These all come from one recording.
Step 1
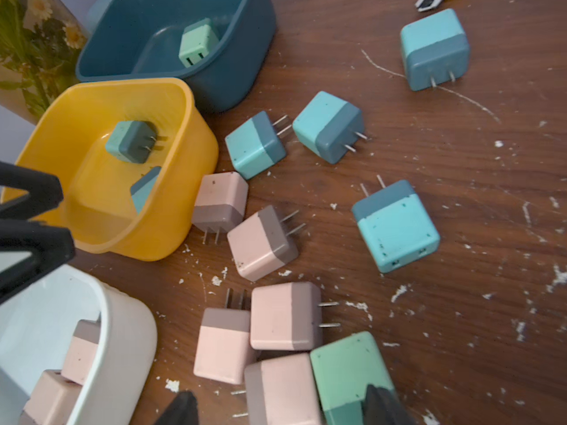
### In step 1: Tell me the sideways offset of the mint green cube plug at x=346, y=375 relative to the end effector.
For the mint green cube plug at x=346, y=375: 4.4 centimetres right.

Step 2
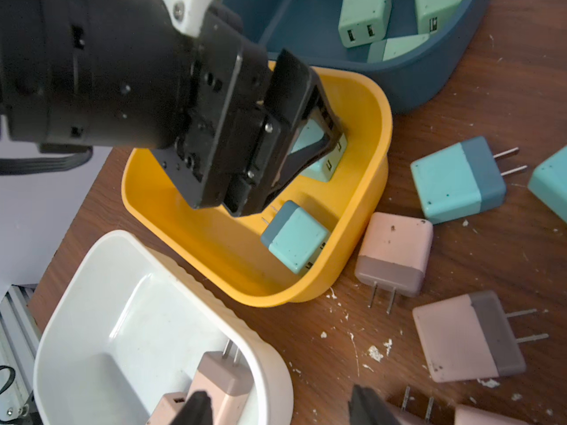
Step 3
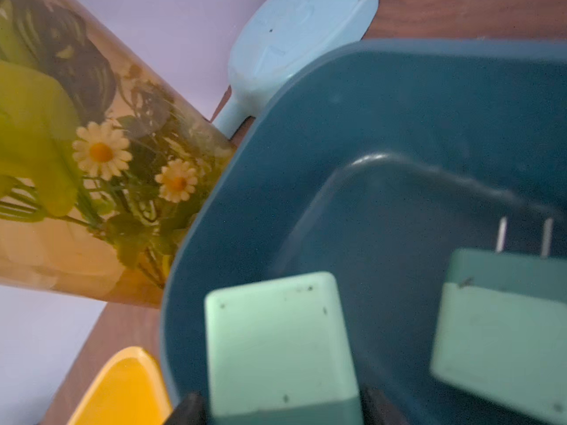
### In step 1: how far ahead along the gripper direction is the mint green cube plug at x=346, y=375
The mint green cube plug at x=346, y=375: 6.3 centimetres.

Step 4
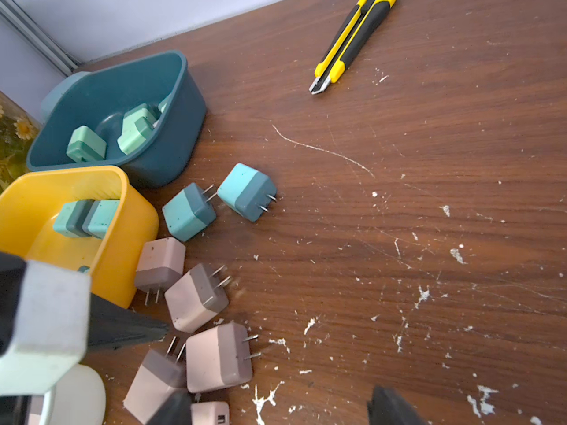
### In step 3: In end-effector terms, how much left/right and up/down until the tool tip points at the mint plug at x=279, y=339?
Move 0.2 centimetres right and 2.7 centimetres up to align with the mint plug at x=279, y=339.

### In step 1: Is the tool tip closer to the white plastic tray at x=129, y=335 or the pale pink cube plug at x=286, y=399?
The pale pink cube plug is nearest.

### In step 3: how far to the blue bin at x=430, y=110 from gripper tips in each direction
The blue bin at x=430, y=110 is 6.9 centimetres right, 7.7 centimetres up and 7.8 centimetres forward.

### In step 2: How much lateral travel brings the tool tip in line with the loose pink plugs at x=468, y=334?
10.9 centimetres right to line up with the loose pink plugs at x=468, y=334.

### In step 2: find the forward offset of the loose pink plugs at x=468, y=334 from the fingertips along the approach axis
6.4 centimetres in the pointing direction.

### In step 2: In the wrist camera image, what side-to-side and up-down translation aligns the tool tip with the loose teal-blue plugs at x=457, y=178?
Translate 12.0 centimetres right and 3.5 centimetres up.

